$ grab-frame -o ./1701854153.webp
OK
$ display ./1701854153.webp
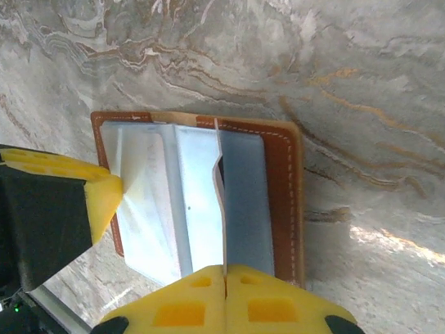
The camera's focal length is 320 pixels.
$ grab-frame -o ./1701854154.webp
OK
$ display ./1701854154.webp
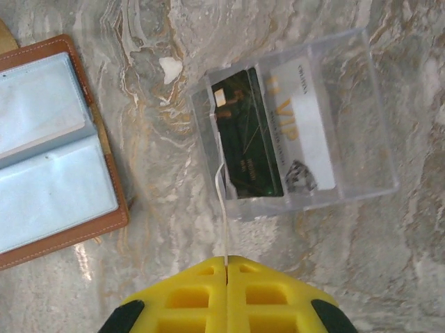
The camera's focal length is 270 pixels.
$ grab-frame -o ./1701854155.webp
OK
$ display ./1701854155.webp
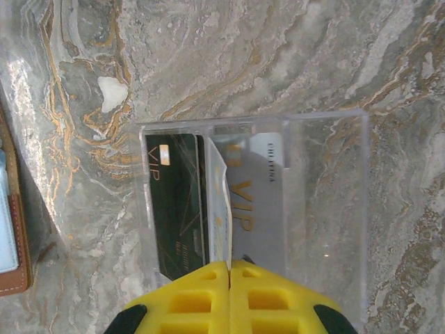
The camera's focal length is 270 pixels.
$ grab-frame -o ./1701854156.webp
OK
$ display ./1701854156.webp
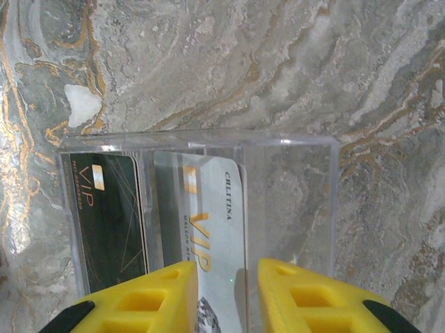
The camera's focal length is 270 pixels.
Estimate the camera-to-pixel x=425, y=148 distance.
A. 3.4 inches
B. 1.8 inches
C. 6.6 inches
C
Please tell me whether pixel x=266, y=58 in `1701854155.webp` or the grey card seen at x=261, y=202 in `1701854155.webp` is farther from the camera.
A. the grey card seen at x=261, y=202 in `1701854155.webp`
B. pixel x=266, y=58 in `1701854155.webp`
B
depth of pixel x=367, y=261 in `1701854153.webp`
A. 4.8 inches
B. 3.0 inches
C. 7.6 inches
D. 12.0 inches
A
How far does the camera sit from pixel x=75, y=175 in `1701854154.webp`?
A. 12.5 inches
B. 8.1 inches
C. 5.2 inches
B
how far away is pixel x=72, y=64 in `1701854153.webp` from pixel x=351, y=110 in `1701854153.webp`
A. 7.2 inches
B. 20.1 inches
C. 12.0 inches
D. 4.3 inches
A
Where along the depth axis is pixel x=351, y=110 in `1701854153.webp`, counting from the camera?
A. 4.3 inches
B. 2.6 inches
A
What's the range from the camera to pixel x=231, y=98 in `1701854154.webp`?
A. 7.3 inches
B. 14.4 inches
A
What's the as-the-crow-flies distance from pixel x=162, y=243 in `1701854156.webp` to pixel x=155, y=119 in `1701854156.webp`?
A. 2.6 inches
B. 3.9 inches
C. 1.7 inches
A
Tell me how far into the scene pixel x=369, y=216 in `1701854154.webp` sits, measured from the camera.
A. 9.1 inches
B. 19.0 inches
A
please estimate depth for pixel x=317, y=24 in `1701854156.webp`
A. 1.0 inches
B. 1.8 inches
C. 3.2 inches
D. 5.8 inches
D
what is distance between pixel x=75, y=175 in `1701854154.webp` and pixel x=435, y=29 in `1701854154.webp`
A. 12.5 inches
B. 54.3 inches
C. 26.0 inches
A
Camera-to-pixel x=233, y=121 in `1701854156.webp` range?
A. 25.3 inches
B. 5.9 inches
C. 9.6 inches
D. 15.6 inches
B
